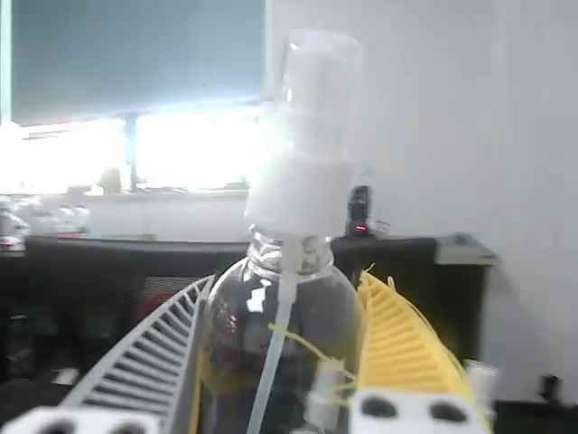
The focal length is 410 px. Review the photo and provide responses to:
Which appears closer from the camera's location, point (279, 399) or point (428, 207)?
point (279, 399)

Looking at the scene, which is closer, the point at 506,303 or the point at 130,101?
the point at 506,303

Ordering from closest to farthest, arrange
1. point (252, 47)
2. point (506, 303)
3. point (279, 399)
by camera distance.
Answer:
point (279, 399), point (506, 303), point (252, 47)

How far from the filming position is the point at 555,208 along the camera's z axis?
4.691ft

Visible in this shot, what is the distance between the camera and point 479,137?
151.8cm

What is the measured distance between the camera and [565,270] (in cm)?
142.0

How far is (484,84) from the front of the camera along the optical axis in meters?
1.49

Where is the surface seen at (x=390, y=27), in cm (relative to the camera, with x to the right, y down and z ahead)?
(43.8, -71.7, 160.9)

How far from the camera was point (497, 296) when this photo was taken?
150.4cm

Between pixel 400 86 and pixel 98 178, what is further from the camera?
pixel 98 178

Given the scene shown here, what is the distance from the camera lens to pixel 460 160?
1549mm

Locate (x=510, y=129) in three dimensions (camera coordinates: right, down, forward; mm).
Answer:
(829, -292, 1472)

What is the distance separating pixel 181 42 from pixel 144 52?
0.800 ft

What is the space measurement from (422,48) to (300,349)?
1.70 meters

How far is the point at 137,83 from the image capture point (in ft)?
7.83

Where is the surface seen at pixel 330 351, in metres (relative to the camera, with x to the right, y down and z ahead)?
(0.013, 0.034, 0.100)

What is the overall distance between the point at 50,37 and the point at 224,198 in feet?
5.58

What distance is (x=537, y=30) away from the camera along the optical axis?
140.9cm

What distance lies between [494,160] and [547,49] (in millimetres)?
403

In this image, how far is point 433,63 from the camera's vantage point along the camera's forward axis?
61.28 inches

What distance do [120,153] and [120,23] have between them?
76.4 centimetres

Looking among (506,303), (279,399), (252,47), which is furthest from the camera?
(252,47)

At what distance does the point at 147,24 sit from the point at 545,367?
250.6 centimetres
